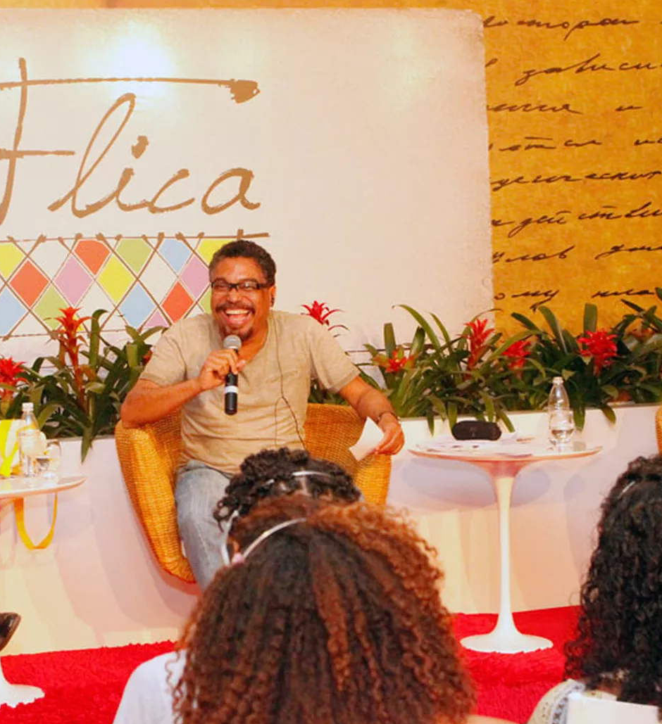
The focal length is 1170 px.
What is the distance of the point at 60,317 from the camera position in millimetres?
4787

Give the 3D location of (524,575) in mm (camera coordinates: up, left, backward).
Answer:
(-813, -737, -4485)

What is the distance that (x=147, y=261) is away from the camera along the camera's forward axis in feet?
16.7

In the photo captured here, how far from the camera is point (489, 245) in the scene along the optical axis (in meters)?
5.42

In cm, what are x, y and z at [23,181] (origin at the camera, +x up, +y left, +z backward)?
(77, 131, -498)

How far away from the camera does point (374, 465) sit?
3.67 metres

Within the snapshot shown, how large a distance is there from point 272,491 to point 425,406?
94.8 inches

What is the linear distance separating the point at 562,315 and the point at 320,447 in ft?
6.47

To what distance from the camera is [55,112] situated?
502 cm

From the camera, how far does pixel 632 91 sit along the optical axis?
5602 millimetres

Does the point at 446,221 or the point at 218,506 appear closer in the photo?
the point at 218,506

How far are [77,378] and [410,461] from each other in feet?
4.16

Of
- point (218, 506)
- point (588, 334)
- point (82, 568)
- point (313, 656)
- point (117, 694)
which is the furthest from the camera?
point (588, 334)

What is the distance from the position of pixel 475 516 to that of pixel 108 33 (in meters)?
2.60

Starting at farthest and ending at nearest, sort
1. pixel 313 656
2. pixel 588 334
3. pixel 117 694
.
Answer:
1. pixel 588 334
2. pixel 117 694
3. pixel 313 656

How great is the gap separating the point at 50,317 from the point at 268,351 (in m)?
1.54

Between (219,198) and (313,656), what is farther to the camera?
(219,198)

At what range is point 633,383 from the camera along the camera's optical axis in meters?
4.70

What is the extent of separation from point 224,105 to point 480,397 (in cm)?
176

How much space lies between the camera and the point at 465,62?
17.7 ft

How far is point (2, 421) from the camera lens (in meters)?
3.59

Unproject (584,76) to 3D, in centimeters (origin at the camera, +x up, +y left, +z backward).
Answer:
(135, -119, -554)
